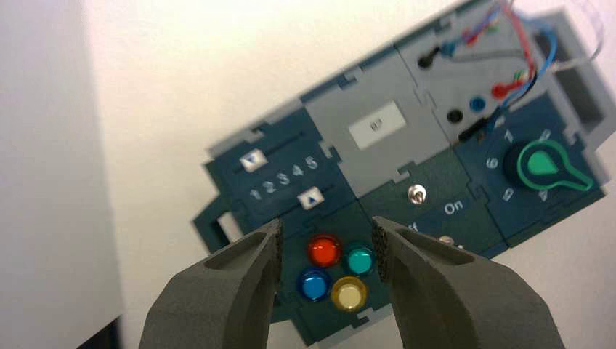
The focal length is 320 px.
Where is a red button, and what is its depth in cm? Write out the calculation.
Position in the image: (324, 250)
Endpoints: (307, 251), (340, 251)
Size in pixels = 340 - 307 = 33 px
Real size ≈ 3.0 cm
Depth = focal length * real size / size in pixels = 320 * 3.0 / 33 = 29.1 cm
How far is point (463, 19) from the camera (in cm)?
28.4
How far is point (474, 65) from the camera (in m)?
0.286
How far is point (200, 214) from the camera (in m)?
0.298
